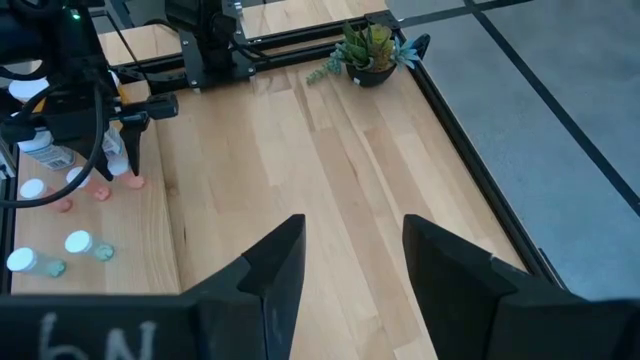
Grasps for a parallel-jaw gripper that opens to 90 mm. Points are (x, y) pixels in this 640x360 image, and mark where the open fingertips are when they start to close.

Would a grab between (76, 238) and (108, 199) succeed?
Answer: No

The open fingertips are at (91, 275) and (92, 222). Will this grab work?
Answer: Yes

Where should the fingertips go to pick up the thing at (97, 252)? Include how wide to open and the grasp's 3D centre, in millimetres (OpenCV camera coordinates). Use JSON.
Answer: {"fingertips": [[77, 265], [104, 232]], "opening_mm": 47, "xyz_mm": [-284, 87, 396]}

